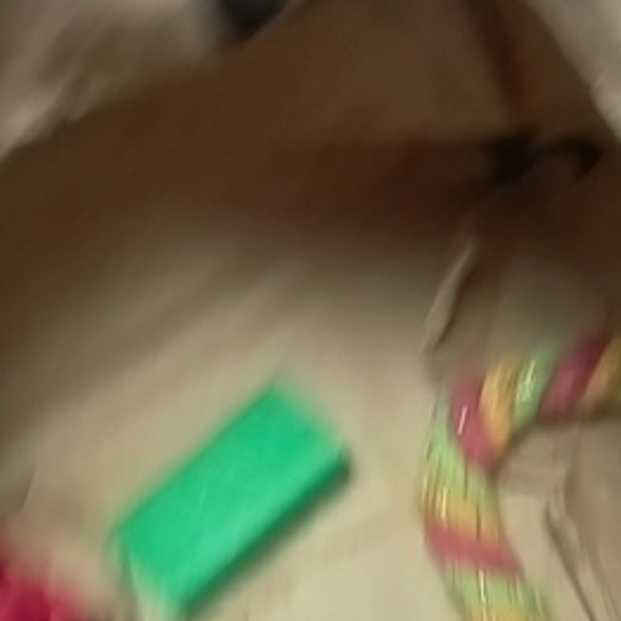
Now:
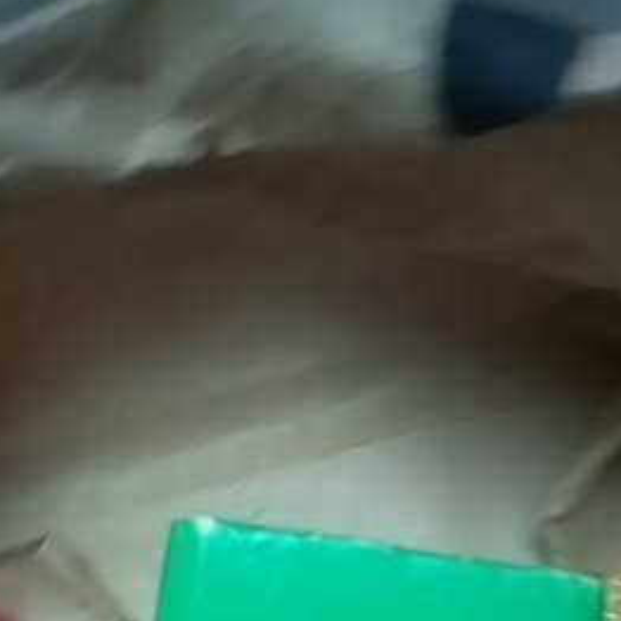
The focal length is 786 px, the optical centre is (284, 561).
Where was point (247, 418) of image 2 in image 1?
[169, 334]
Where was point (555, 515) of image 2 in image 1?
[431, 342]
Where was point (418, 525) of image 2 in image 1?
[332, 381]
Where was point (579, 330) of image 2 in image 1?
[422, 182]
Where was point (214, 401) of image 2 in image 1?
[138, 328]
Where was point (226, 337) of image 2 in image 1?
[132, 272]
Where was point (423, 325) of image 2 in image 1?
[291, 216]
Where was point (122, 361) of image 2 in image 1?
[53, 316]
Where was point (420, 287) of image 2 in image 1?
[280, 184]
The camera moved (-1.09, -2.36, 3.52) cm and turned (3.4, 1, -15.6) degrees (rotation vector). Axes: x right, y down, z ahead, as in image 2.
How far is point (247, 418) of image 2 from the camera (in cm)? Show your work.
Same point in image 1: (169, 334)
Lens distortion: small
Corrected for the turn = (169, 334) rotated by (-3.4, -1, 15.6) degrees = (215, 359)
Parallax in y = 359 - 418 = -59 px
Pixels from centre = 359 - 561 = -202 px
Depth = (focal length × move down - pixels from centre × move ahead) / parallax = (786 × (-2.36) - (-202) × 3.52) / (-59) = (-1854.96 - (-711.04)) / (-59) = -1143.92 / (-59) = 19.4 cm
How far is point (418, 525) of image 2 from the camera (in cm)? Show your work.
Same point in image 1: (332, 381)
Lens distortion: small
Corrected for the turn = (332, 381) rotated by (-3.4, -1, 15.6) degrees = (358, 446)
Parallax in y = 446 - 525 = -79 px
Pixels from centre = 446 - 561 = -115 px
Depth = (focal length × move down - pixels from centre × move ahead) / parallax = (786 × (-2.36) - (-115) × 3.52) / (-79) = (-1854.96 - (-404.8)) / (-79) = -1450.16 / (-79) = 18.4 cm
